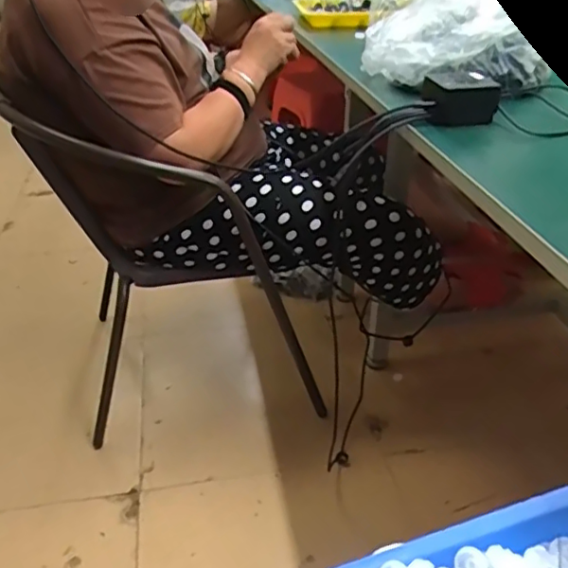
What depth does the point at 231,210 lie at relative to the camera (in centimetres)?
105.1

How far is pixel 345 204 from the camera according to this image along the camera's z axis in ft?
3.44

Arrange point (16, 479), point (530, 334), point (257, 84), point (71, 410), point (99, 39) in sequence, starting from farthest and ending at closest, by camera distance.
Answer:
1. point (530, 334)
2. point (71, 410)
3. point (16, 479)
4. point (257, 84)
5. point (99, 39)

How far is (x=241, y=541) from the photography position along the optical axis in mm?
1057

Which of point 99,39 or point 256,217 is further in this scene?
point 256,217

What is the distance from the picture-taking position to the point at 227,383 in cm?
142.9

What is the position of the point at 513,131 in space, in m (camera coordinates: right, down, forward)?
(0.301, -0.200, 0.771)

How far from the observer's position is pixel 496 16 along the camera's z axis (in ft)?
2.67

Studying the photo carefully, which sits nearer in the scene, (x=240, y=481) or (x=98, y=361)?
(x=240, y=481)

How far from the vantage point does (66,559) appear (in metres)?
1.03

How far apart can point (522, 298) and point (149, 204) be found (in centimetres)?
91.9

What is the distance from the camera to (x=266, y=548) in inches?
40.92

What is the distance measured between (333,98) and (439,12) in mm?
855

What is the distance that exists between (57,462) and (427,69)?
1.01 meters

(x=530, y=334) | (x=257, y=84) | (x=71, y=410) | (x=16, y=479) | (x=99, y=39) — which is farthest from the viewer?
(x=530, y=334)

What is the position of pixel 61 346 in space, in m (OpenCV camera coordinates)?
(-0.593, 0.165, 1.566)

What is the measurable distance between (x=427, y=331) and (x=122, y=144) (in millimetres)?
845

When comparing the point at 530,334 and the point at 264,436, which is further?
the point at 530,334

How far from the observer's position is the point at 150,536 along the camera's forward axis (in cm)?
107.9

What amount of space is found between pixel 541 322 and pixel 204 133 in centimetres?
96.8

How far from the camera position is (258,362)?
1468mm

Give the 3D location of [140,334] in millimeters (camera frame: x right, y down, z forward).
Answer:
(-403, 142, 1657)

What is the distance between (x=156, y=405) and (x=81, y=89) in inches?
29.18
